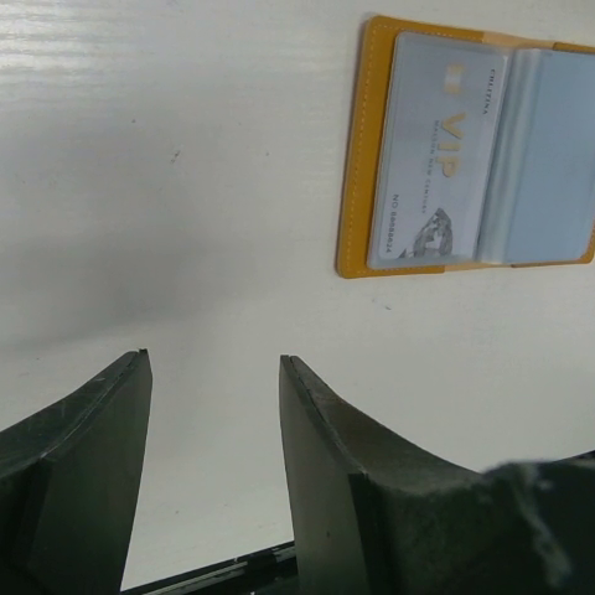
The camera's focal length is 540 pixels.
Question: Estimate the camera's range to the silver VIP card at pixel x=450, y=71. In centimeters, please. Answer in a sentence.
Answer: Along the camera's viewing axis, the silver VIP card at pixel x=450, y=71 is 21.8 cm out.

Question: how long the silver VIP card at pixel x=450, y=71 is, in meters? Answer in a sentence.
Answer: End to end, the silver VIP card at pixel x=450, y=71 spans about 0.092 m.

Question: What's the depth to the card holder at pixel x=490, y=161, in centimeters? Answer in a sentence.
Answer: The z-distance from the camera to the card holder at pixel x=490, y=161 is 23.9 cm.

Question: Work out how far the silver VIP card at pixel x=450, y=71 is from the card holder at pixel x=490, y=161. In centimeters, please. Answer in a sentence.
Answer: In the real scene, the silver VIP card at pixel x=450, y=71 and the card holder at pixel x=490, y=161 are separated by 4.6 cm, point to point.

